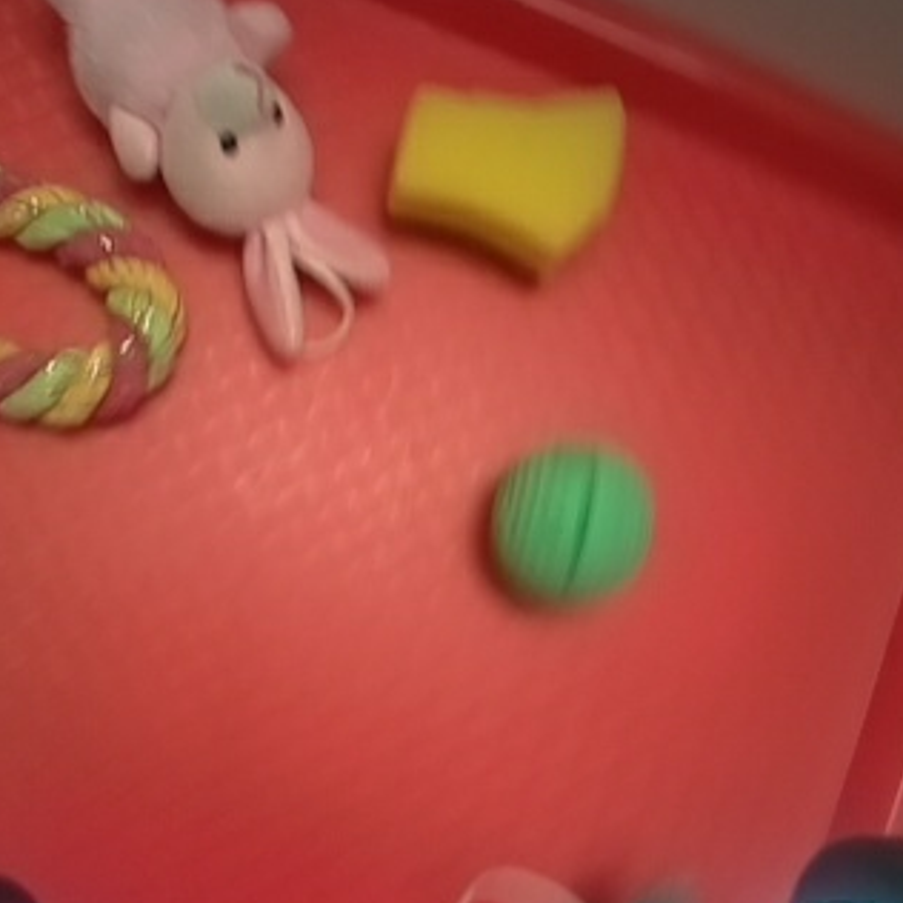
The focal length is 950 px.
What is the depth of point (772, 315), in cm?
27.5
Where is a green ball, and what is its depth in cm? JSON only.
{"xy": [575, 510], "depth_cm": 23.1}
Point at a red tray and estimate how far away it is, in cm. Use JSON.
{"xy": [190, 667], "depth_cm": 25.0}
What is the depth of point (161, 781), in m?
0.250
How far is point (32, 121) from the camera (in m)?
0.242
